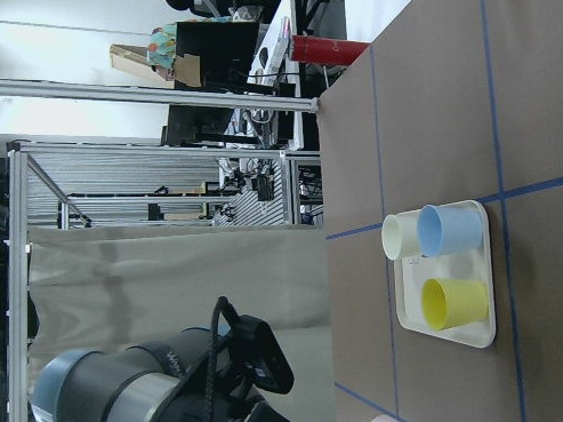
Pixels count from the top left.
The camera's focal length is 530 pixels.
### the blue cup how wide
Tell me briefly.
Around 6.5 cm across.

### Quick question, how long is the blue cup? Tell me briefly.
9.5 cm or so.

